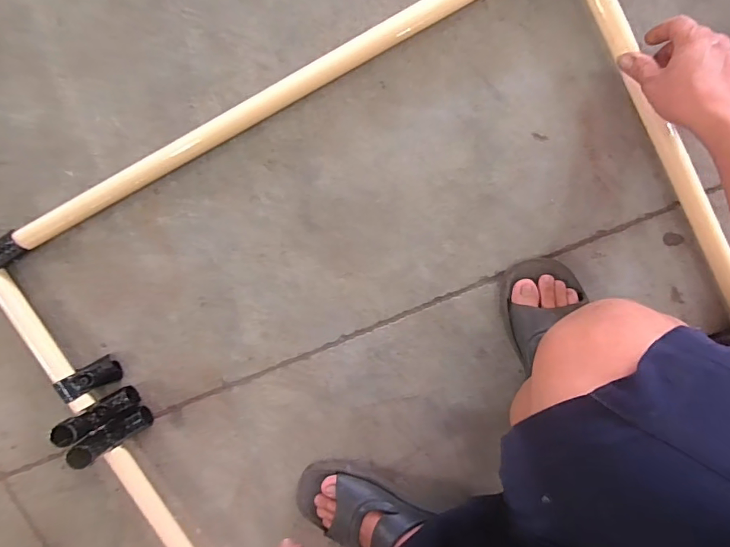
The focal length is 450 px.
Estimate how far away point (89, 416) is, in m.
0.591
